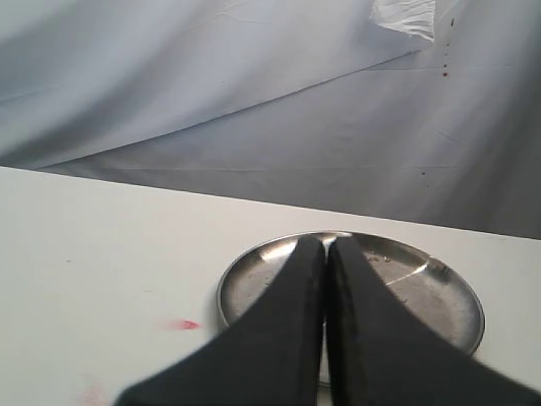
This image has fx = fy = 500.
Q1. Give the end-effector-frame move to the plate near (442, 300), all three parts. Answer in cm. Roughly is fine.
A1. right by 13cm / down by 25cm / forward by 34cm

